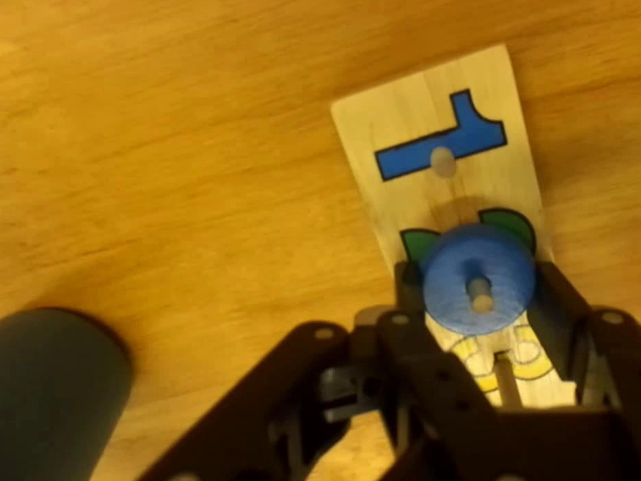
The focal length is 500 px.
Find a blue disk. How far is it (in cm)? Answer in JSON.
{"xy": [476, 250], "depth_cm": 15.0}
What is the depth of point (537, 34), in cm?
14.6
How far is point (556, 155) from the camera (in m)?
0.161
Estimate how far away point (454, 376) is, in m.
0.096
